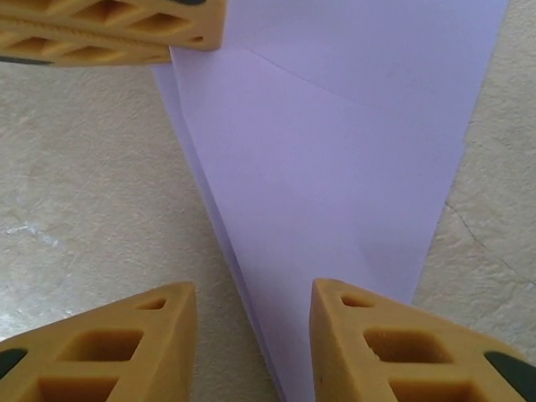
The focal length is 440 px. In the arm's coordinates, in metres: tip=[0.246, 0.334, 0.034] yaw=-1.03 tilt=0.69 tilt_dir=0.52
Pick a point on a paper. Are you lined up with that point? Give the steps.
Paper: pixel (320, 127)
Going straight down, the gripper lands at: (254, 291)
Gap right in the image ~ 0.018 m
Gap up in the image ~ 0.043 m
Image right, in the arm's axes = (cos(yaw), sin(yaw)) = (cos(-1.03), sin(-1.03)) = (0.515, -0.857)
Image up, in the arm's axes = (-sin(yaw), cos(yaw)) = (0.857, 0.515)
Move = gap right * image right + gap up * image up = 0.018 * (0.515, -0.857) + 0.043 * (0.857, 0.515) = (0.046, 0.007) m
Goal = tip + move = (0.246, 0.334) + (0.046, 0.007) = (0.292, 0.341) m
Distance to move = sqrt(0.046**2 + 0.007**2) = 0.047 m
Lined up (within 0.02 m)? 0.047 >= 0.02, so no
